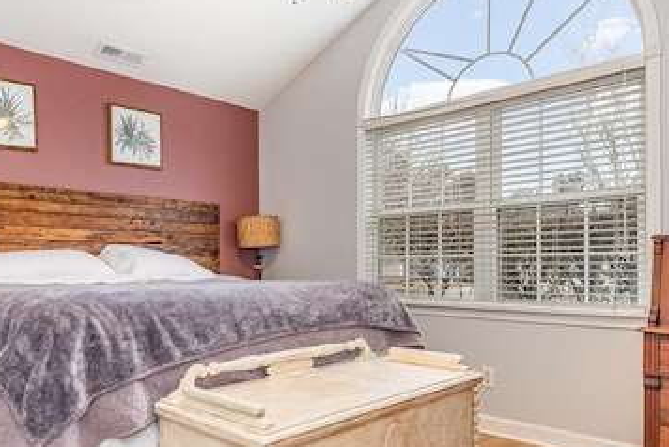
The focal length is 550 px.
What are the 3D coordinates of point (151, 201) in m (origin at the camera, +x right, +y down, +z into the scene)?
(-1.36, -0.15, 4.00)

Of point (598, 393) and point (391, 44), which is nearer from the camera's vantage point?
point (598, 393)

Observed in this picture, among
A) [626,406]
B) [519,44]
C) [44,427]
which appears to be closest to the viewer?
[44,427]

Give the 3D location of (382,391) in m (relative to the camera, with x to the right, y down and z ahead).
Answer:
(0.15, 0.57, 1.84)

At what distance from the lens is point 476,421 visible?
7.18 feet

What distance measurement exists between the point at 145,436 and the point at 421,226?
101 inches

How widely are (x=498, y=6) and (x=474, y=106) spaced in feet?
2.05

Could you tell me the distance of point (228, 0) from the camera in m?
3.60

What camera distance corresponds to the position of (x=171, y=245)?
4106 millimetres

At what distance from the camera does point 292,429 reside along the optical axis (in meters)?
1.45

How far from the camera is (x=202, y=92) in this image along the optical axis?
4404 mm

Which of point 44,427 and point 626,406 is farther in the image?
point 626,406

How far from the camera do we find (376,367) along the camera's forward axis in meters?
2.23

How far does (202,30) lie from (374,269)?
2.04 meters

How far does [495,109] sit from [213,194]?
2206 millimetres

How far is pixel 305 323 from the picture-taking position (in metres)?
2.33

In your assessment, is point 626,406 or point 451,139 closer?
point 626,406

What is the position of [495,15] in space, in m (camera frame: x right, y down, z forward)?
(0.97, -1.27, 3.67)

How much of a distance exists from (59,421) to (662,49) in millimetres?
3121

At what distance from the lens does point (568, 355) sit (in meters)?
3.13

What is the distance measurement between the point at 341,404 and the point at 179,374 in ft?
1.84

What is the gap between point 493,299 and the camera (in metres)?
3.50

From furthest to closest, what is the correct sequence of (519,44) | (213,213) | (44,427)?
(213,213) > (519,44) > (44,427)
